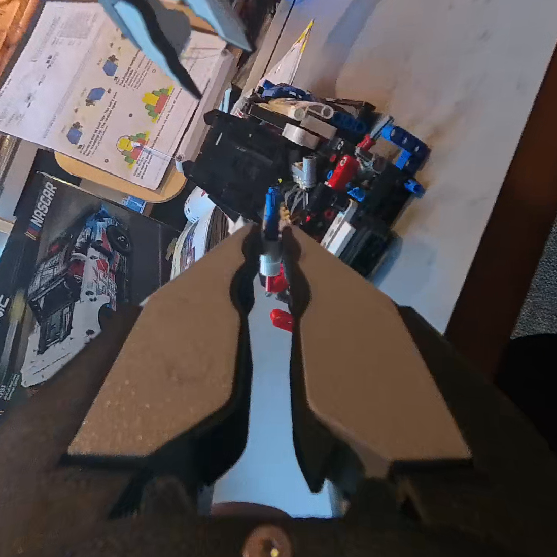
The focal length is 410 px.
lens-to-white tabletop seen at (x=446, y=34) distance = 9 in
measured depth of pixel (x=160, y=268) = 29 in
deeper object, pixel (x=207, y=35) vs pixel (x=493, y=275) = Pixel (x=207, y=35)
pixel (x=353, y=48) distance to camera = 13 in
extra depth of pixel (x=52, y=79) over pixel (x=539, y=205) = 22 in
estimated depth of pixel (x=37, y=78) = 29 in
